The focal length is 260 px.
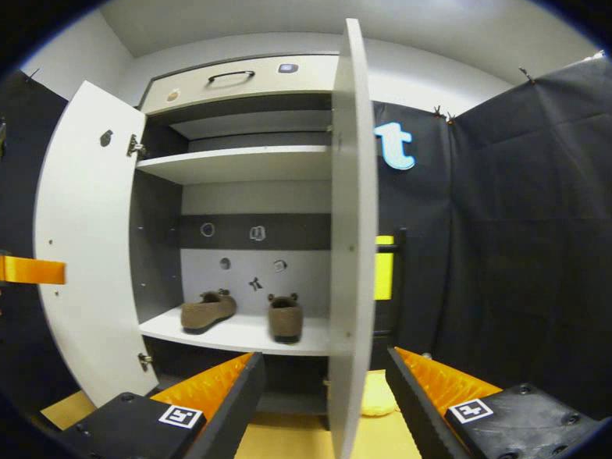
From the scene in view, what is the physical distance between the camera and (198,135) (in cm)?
72.3

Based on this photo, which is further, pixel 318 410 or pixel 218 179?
pixel 218 179

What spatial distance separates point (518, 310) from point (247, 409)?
1076 millimetres

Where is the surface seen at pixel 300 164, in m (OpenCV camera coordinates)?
(-0.016, -0.182, 0.593)

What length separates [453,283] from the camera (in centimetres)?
105.2

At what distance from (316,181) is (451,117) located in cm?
102.6

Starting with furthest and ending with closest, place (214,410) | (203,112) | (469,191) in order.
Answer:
(469,191) → (203,112) → (214,410)

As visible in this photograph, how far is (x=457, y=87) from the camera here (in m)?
1.157

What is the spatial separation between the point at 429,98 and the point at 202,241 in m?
1.445

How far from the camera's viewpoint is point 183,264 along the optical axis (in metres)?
0.738

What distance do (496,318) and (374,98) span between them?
4.465 feet

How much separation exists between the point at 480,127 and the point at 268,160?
104.7 centimetres

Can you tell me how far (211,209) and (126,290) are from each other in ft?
1.295

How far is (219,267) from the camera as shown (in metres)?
0.733

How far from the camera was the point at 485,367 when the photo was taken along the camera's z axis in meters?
0.748

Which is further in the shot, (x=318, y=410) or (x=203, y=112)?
(x=203, y=112)

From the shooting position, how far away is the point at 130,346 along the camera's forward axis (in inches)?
15.96

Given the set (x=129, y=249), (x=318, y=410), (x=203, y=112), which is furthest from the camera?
(x=203, y=112)

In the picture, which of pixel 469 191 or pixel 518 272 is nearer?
pixel 518 272

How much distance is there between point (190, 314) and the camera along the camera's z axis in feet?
1.608

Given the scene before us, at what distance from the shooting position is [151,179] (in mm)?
585

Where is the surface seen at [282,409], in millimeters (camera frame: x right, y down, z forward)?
(-64, 465, 429)

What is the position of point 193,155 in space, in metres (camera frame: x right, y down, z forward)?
(-0.258, -0.194, 0.511)
